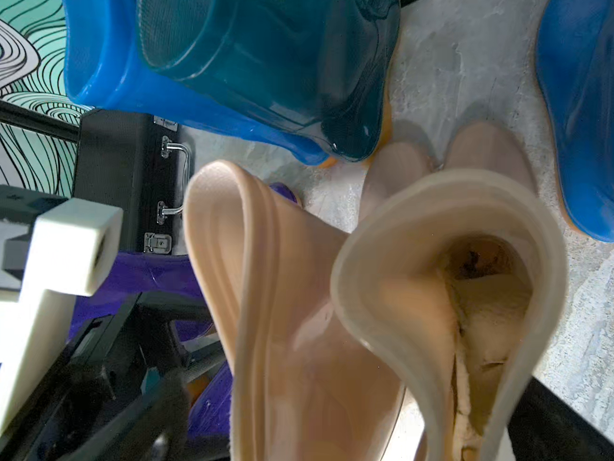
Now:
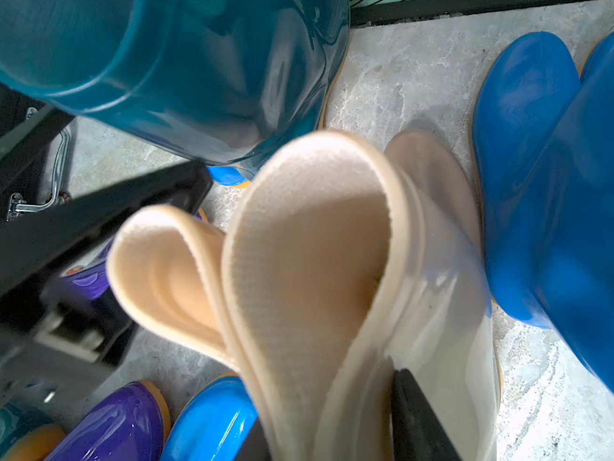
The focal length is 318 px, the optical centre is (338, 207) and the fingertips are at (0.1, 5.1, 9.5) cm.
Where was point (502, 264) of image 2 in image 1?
[574, 178]
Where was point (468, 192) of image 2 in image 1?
[539, 127]
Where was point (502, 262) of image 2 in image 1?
[574, 175]
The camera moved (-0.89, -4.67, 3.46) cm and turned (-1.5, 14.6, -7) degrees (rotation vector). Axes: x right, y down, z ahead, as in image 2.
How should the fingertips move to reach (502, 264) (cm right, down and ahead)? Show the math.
In image 1: (574, 178)
Lens distortion: small, but non-square pixels can throw off triangulation
Estimated depth ≈ 25.1 cm
Right of the camera ≈ 12.9 cm
Down from the camera ≈ 4.2 cm
From the fingertips = (right, down, depth) - fingertips = (12.9, 4.2, 25.1) - (0.1, 5.1, 9.5) = (12.8, -0.9, 15.6) cm
Would the fingertips close on that exact spot? no
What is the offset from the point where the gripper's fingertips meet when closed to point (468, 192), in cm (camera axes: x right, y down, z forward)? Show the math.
In image 1: (539, 127)
Lens distortion: small, but non-square pixels can throw off triangulation
Estimated depth ≈ 31.1 cm
Right of the camera = (x - centre x) × depth / focal length = (468 - 338) × 31.1 / 318 = 12.7 cm
Down from the camera = (y - centre y) × depth / focal length = (192 - 207) × 31.1 / 318 = -1.5 cm
From the fingertips = (right, down, depth) - fingertips = (12.7, -1.5, 31.1) - (0.1, 5.1, 9.5) = (12.6, -6.6, 21.6) cm
Would the fingertips close on that exact spot? no
